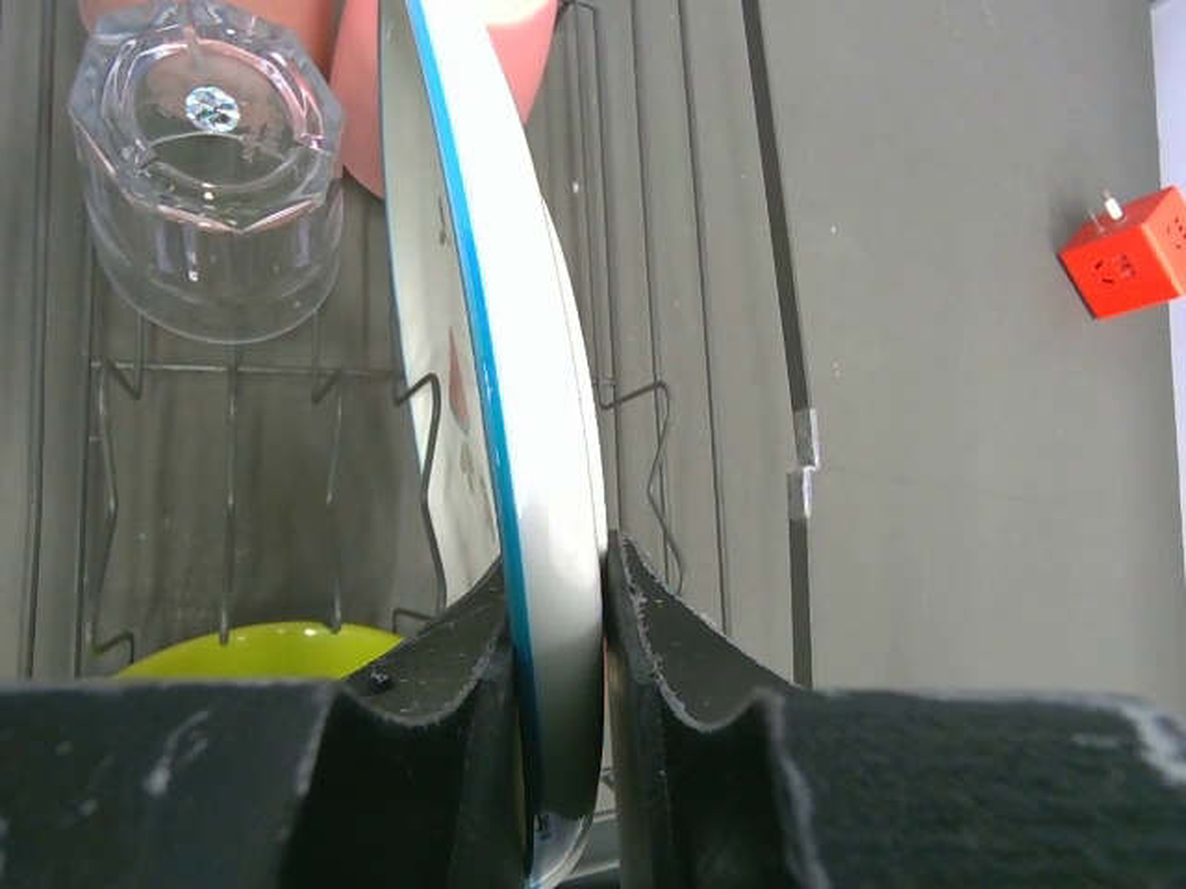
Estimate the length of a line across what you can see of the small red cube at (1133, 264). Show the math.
Actual span: about 7.4 cm
Endpoints: (1114, 206), (1148, 306)
Apparent span = sqrt((1148 - 1114)^2 + (306 - 206)^2) = 106 px
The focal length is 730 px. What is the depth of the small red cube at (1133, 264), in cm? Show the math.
Depth = focal length * actual span / apparent span = 730 * 7.4 / 106 = 51.0 cm
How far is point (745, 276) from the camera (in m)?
0.404
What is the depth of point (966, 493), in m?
0.456
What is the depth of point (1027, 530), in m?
0.475
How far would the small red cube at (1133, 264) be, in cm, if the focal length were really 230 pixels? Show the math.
Depth = focal length * actual span / apparent span = 230 * 7.4 / 106 = 16.1 cm
